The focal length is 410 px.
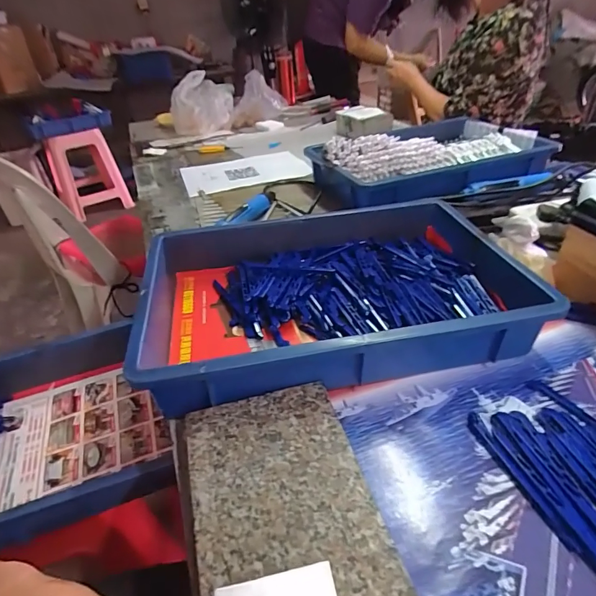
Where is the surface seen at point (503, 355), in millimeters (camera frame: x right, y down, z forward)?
(221, 62, 439)

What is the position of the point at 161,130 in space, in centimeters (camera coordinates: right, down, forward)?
(-48.0, -59.0, 143.7)

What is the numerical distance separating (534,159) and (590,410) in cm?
56.7

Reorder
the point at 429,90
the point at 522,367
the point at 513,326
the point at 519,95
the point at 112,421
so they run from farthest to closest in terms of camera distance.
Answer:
the point at 429,90
the point at 519,95
the point at 112,421
the point at 522,367
the point at 513,326

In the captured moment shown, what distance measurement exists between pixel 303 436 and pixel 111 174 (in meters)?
2.652

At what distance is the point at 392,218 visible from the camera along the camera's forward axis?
62.6 centimetres

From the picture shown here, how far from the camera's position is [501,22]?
1024 mm

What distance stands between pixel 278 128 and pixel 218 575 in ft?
4.230

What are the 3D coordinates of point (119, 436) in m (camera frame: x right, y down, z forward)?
(-0.259, 0.200, 0.591)

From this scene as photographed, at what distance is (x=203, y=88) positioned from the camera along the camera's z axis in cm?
137.2

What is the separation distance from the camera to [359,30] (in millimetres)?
1628

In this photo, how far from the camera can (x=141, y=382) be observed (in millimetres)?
346

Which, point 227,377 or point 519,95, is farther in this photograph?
point 519,95

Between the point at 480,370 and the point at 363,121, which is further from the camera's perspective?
the point at 363,121

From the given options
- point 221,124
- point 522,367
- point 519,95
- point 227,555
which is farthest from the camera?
point 221,124

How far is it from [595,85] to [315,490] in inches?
72.47

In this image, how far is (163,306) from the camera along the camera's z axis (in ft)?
1.730

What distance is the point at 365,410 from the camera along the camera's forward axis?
40.4 centimetres

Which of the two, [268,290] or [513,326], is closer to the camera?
[513,326]

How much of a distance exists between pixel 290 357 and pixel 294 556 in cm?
15.0

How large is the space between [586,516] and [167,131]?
1494mm

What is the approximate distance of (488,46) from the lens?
103.7 cm

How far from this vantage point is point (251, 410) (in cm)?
37.9
